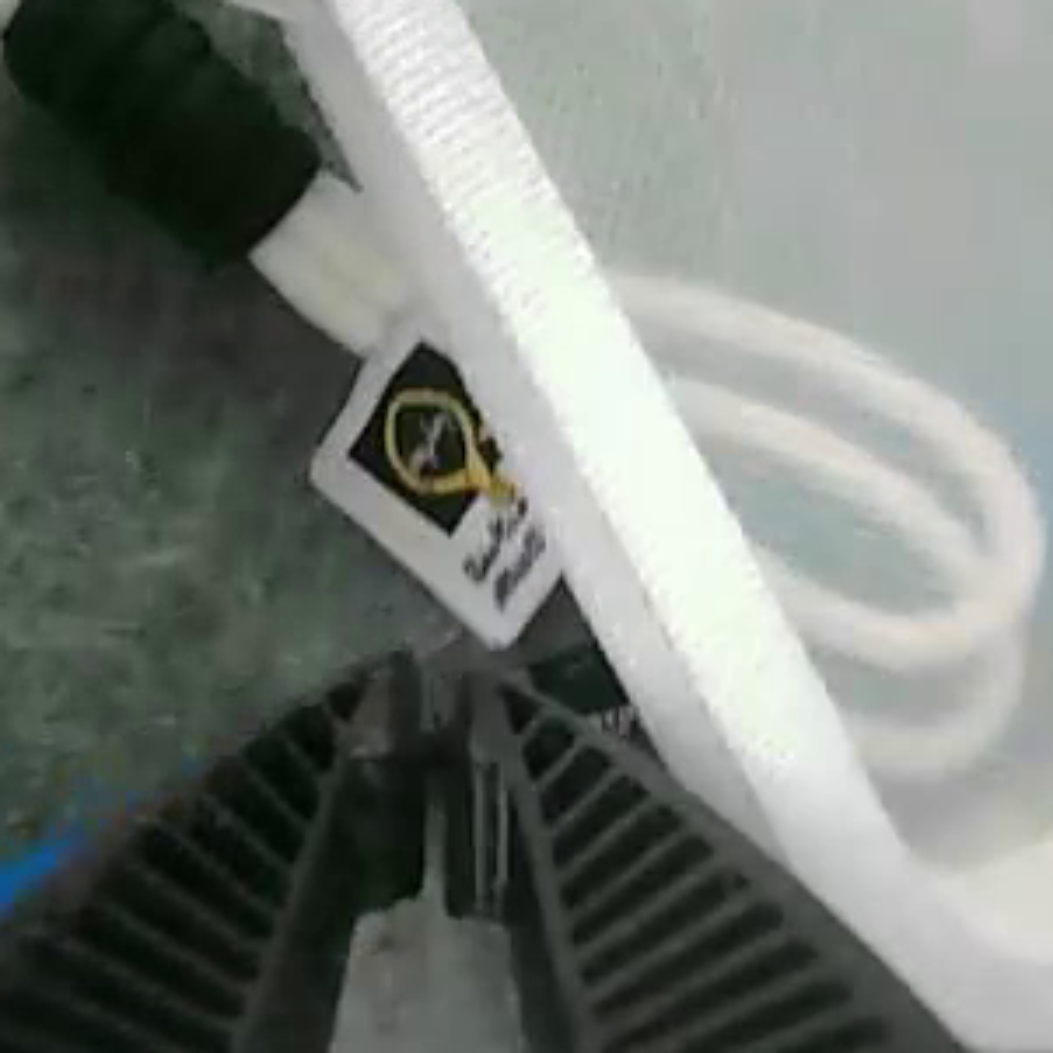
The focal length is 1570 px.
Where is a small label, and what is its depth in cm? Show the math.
Position in the image: (414, 456)
Edges: (354, 394), (549, 589)
Size in pixels = sqrt((549 - 354)^2 + (589 - 394)^2) = 276 px
Actual size ≈ 3.0 cm
Depth = focal length * actual size / size in pixels = 1570 * 3.0 / 276 = 17.1 cm
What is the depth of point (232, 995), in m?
0.094
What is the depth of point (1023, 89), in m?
0.180
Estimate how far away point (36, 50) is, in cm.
16.4
